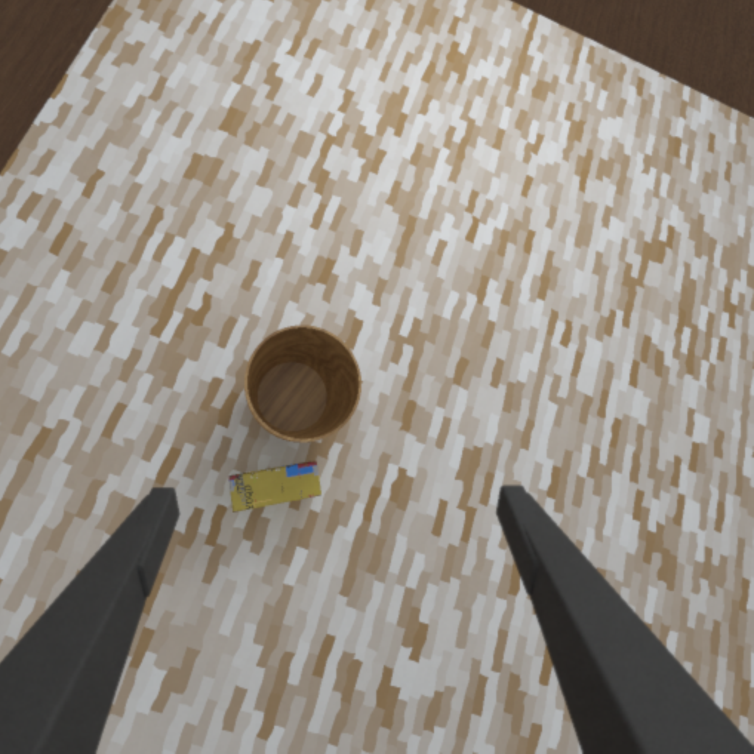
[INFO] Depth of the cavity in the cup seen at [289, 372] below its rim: 3 inches
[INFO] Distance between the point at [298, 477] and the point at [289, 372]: 4 inches
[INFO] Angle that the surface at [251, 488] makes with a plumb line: 90 deg
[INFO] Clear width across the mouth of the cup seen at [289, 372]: 3 inches
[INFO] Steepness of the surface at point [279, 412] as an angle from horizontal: 0 deg
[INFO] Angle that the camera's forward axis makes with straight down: 18 deg
